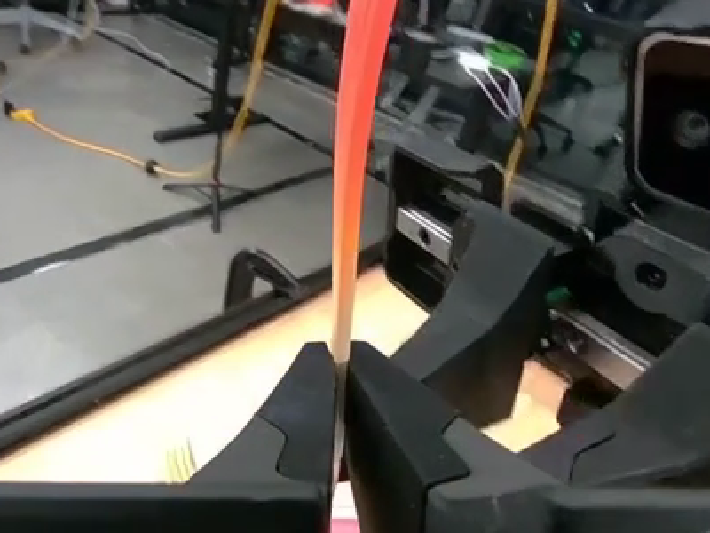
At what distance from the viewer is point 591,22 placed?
3.216 m

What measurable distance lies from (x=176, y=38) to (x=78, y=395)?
4.738 metres

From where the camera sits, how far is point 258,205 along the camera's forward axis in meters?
2.533

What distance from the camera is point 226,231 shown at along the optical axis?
2280mm

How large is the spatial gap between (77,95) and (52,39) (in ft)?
3.607

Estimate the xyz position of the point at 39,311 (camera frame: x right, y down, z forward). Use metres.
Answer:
(-0.953, 0.137, 1.628)

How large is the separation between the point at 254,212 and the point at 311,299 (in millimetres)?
1955

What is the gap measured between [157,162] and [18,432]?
8.287ft

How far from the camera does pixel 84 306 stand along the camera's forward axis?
170.1 centimetres

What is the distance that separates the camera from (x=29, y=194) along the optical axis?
216.6cm

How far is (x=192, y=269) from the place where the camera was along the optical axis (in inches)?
79.34

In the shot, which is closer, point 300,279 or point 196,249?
point 300,279

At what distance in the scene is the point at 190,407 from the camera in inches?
16.49

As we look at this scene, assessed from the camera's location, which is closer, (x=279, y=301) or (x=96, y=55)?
(x=279, y=301)

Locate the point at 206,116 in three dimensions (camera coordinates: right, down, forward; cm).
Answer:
(-87.6, -88.4, 329.8)

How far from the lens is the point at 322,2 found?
7.733 feet

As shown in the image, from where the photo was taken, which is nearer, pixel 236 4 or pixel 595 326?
pixel 595 326

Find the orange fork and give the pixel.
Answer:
[362,135]
